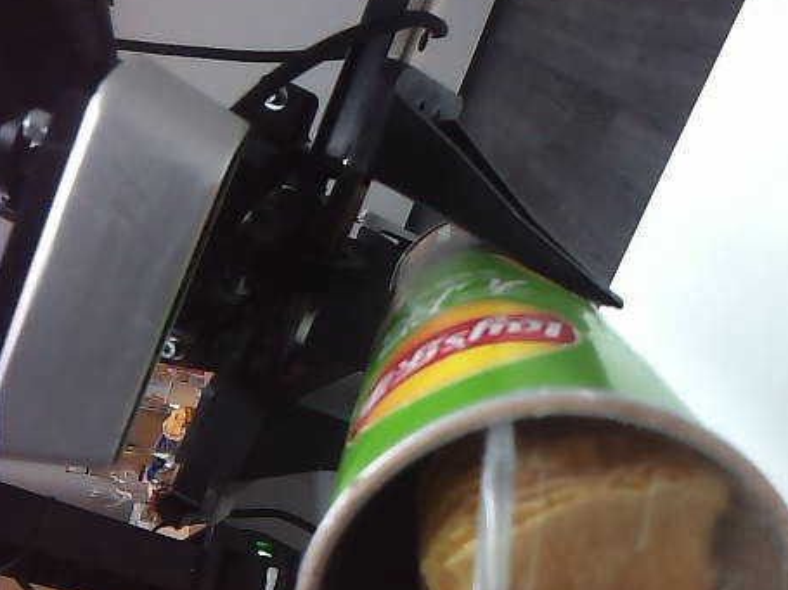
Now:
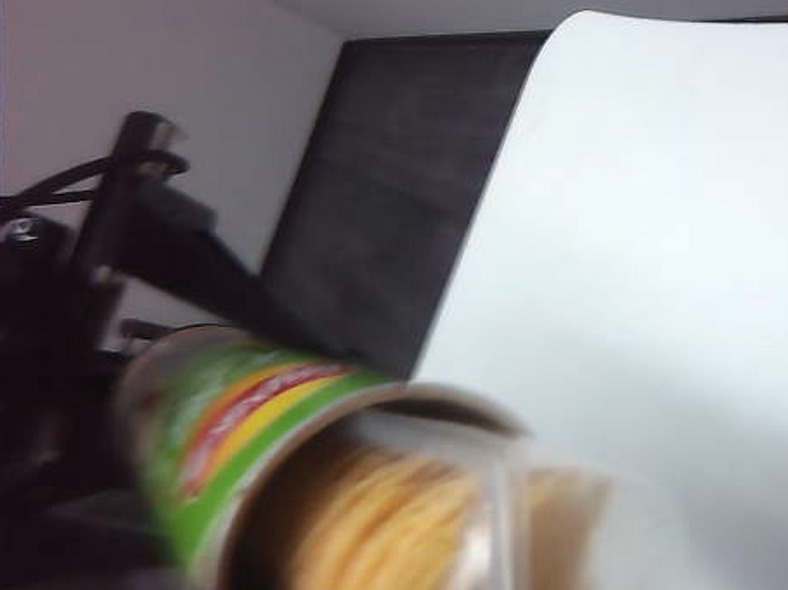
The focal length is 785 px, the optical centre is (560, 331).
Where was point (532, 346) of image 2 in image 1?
[756, 264]
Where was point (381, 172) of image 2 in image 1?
[558, 59]
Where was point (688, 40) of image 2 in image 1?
out of view
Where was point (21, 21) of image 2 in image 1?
out of view
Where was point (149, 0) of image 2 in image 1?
out of view
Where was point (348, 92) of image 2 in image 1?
out of view
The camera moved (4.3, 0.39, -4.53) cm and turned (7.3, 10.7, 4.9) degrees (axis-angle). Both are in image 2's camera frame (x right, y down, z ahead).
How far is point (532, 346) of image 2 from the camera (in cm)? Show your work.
Match in image 1: (756, 264)
Lens distortion: small
Corrected for the turn = (756, 264) rotated by (-7.3, -10.7, -4.9) degrees = (603, 355)
Parallax in x = 603 − 532 = 71 px
Pixels from centre = 603 − 560 = 43 px
Depth = (focal length × move right − pixels from centre × move ahead) / parallax = (785 × 4.3 − 43 × (-4.53)) / 71 = (3375.5 − (-194.79)) / 71 = 3570.29 / 71 = 50.3 cm
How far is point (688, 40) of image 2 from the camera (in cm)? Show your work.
Match in image 1: out of view, so can't triangulate
Depth by eye ≈ 47.0 cm
